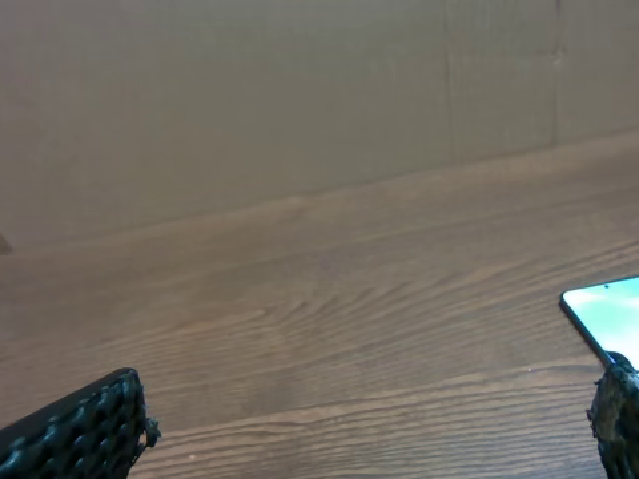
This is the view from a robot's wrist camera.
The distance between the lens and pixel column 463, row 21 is 51.4 cm.
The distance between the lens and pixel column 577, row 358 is 27.7 cm.
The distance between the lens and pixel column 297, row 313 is 39.3 cm.
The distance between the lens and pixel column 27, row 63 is 54.1 cm.
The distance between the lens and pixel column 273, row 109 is 56.6 cm.
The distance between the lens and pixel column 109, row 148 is 58.9 cm.
